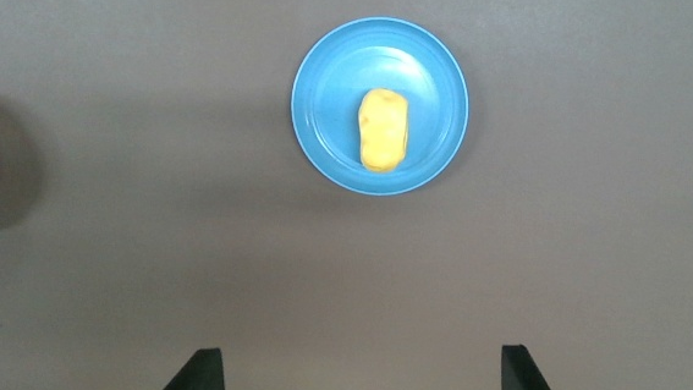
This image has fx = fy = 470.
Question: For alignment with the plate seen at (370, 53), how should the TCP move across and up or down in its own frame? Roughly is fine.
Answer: 1 centimeter left, 16 centimeters up

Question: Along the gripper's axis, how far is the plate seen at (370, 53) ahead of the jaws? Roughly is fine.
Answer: Around 39 centimeters

